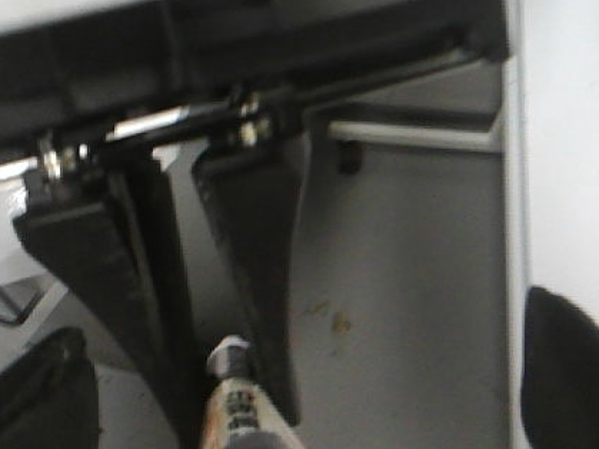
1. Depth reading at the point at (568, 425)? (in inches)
3.9 inches.
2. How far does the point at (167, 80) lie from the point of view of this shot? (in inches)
5.4 inches.
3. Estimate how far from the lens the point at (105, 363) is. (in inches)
28.5 inches.
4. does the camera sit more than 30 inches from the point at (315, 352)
Yes.
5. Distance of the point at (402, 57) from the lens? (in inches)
6.2 inches.
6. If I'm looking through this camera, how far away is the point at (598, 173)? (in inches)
17.7 inches.
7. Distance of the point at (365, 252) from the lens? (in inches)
47.2 inches.
